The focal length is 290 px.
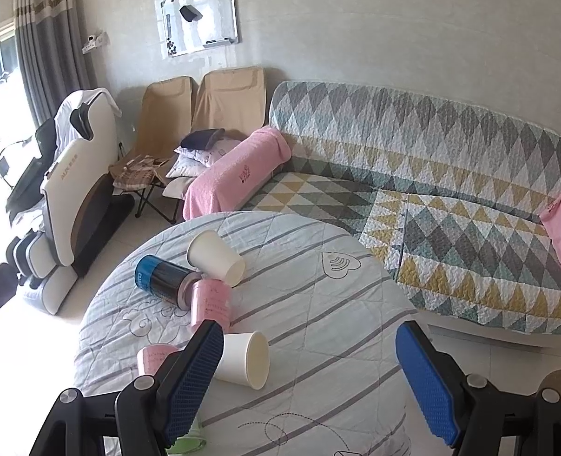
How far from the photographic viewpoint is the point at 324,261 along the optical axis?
1.568 feet

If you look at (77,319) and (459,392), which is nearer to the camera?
(459,392)

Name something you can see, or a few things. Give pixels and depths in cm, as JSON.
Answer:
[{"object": "patterned sofa", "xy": [430, 193], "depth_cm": 118.6}, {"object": "pink can", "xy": [211, 305], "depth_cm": 36.8}, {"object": "blue-and-black can", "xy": [164, 280], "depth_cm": 41.1}, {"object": "striped quilted cloth", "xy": [313, 258], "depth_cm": 48.5}]

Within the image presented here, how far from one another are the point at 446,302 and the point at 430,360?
0.920 metres

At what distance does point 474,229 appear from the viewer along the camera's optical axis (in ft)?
3.222

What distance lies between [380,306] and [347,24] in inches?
53.18

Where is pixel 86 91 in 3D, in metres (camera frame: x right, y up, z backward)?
(-1.450, 1.025, -1.578)

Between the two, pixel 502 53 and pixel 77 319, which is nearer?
pixel 502 53

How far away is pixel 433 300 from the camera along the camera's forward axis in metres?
0.841

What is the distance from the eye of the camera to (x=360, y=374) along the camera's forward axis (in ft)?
1.037

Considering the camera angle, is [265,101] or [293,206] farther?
[265,101]

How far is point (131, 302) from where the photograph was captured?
1.482ft

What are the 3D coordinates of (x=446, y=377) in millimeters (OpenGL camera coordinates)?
(51, -46, -69)

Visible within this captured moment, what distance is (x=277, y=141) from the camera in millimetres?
1366

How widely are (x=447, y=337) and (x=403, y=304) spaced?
2.815 ft

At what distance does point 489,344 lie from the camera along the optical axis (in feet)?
3.016

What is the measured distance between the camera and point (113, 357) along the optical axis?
365mm

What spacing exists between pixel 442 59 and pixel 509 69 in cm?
34.4
